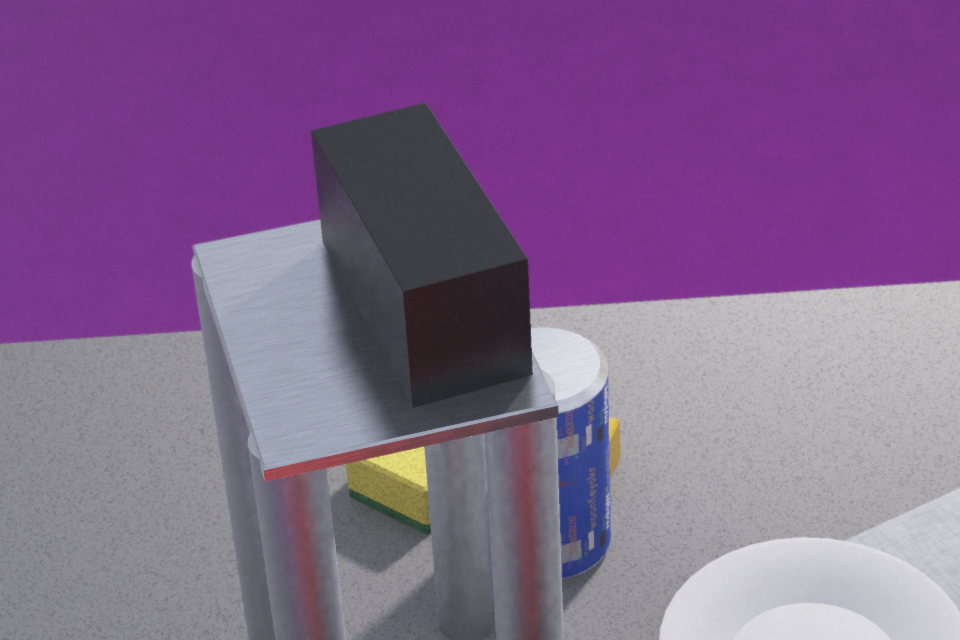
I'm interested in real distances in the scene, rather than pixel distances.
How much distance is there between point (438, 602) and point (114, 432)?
24.8cm

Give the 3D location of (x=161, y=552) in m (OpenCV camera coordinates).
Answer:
(-0.169, 0.123, 1.271)

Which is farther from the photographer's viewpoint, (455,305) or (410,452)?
(410,452)

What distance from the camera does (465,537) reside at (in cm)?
116.4

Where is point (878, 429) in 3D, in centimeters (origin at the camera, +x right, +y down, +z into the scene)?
(22.0, 6.0, 132.2)

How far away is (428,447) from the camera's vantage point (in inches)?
44.70

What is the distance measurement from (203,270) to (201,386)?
1.140 ft

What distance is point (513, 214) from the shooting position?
2880 mm

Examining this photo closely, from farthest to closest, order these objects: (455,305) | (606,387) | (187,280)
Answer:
(187,280)
(606,387)
(455,305)

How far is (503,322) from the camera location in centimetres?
95.0

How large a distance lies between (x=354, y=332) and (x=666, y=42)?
2.22 meters

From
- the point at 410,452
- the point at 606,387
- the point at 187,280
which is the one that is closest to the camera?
the point at 606,387

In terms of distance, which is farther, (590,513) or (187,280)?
(187,280)

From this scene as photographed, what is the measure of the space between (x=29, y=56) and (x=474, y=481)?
2.19 m

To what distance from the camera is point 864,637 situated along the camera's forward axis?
47.00 inches

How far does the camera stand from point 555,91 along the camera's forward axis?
308.6 cm

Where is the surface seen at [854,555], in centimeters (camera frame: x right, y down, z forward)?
(19.1, 12.0, 122.2)

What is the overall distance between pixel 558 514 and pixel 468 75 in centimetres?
215.7

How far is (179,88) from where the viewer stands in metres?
3.13

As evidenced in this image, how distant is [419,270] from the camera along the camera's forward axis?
93.2 centimetres

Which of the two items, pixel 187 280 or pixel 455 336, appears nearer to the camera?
pixel 455 336

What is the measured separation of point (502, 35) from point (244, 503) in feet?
7.02

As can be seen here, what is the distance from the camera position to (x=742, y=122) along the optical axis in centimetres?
301.1
